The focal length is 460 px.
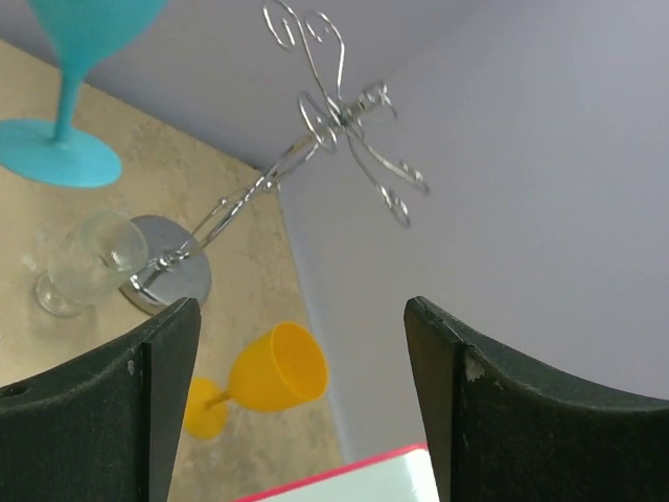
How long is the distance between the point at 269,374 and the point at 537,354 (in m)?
0.357

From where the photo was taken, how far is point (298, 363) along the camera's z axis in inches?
19.66

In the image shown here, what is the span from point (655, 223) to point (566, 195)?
0.106m

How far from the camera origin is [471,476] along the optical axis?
0.092m

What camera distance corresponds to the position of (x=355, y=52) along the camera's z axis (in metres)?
0.792

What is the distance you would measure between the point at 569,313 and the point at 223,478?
0.465 meters

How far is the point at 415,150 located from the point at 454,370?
71.8 cm

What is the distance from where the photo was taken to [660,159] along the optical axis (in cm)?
56.7

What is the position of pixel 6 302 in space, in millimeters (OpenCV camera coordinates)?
(-318, 50, 416)

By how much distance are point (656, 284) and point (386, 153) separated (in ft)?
1.477

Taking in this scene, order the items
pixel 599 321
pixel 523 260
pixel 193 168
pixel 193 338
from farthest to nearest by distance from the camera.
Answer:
pixel 193 168 → pixel 523 260 → pixel 599 321 → pixel 193 338

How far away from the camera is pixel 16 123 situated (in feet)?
0.834

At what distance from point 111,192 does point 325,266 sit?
1.279 feet

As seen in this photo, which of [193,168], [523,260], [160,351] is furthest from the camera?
[193,168]

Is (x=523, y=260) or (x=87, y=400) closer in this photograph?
(x=87, y=400)

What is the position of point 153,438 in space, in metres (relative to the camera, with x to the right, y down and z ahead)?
(-0.041, 0.042, 0.099)

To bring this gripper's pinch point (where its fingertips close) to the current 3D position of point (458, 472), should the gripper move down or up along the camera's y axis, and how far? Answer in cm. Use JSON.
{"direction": "down", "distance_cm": 3.1}

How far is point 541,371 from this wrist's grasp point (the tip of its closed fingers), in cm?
8.0

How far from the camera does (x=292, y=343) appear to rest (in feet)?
1.620

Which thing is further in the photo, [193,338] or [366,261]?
[366,261]

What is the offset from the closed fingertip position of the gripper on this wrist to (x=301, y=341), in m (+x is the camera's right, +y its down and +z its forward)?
(-0.026, 0.081, 0.346)

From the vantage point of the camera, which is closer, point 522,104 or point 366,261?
point 522,104

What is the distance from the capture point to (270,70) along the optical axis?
0.775 m

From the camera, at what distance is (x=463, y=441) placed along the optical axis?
0.318 feet

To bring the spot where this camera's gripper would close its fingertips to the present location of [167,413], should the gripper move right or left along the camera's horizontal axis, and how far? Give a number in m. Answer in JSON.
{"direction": "left", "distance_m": 0.030}

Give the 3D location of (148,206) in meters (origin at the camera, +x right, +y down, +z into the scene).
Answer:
(-0.263, -0.063, 0.629)

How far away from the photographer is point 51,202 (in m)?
0.508
